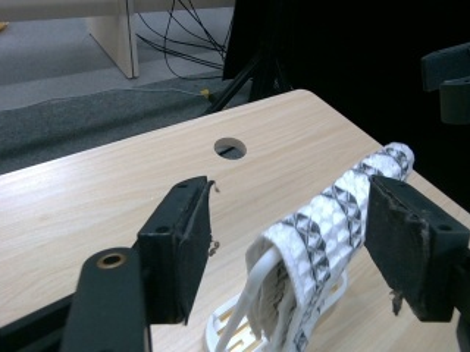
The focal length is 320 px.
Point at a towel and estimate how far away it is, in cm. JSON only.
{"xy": [317, 236], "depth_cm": 15.9}
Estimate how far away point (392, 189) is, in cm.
8.9
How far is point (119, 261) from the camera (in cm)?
6.6
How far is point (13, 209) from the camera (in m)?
0.34
